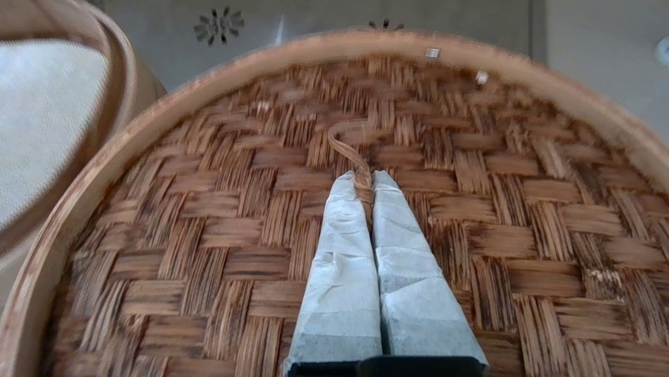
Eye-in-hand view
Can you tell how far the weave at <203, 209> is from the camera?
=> 15.4 cm.
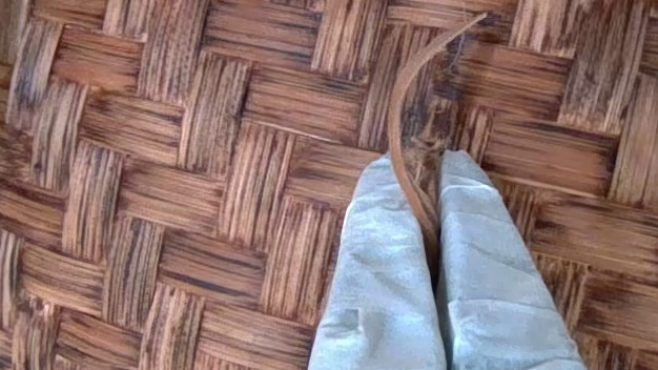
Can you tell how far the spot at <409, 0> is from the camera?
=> 15.6 cm.
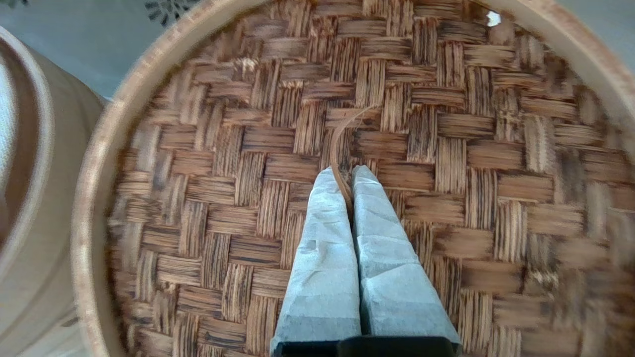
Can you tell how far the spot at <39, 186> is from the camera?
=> 18.7 cm.
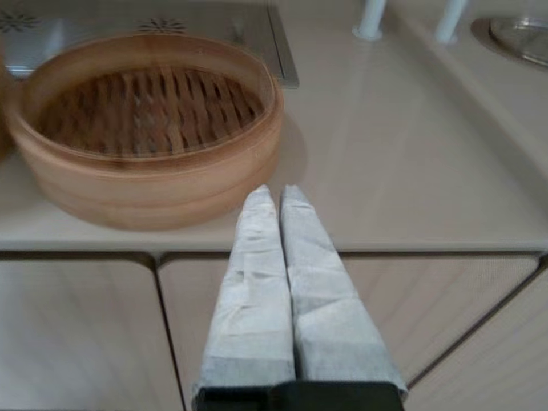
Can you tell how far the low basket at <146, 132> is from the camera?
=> 37.2 cm.
